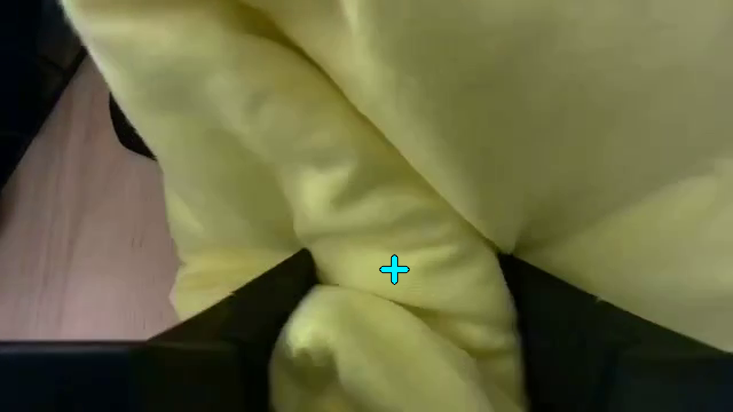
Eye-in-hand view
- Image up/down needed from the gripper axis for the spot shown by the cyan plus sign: up
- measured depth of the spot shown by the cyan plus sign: 8.3 cm
